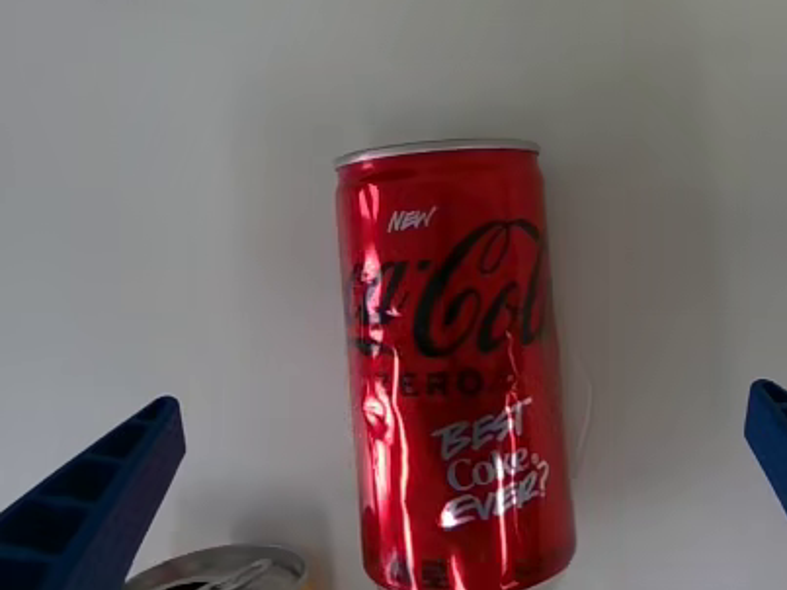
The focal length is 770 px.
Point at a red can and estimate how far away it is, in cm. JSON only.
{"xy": [454, 374], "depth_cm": 16.7}
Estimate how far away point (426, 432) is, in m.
0.167
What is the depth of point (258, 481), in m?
0.236
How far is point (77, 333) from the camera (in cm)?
25.5
